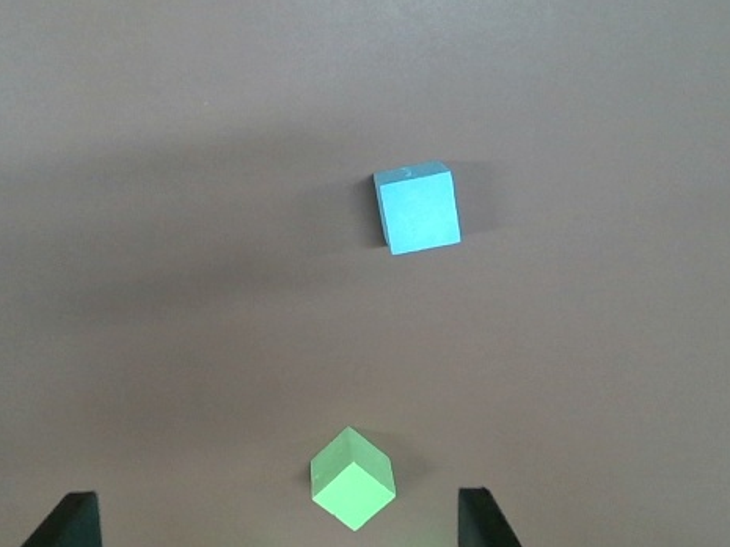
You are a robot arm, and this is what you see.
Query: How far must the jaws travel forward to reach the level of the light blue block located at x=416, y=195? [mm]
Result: About 337 mm, forward only.
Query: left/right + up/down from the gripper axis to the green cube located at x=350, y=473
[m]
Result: It's 0.043 m right and 0.181 m down in the gripper's frame.
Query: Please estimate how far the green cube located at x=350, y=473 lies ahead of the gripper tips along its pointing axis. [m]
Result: Something like 0.400 m.
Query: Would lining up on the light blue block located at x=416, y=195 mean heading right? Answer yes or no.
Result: Yes.
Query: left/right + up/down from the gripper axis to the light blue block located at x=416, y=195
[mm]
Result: It's 91 mm right and 83 mm up.
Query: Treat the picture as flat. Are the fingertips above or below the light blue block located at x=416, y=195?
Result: The fingertips appear below the light blue block located at x=416, y=195 in the picture.
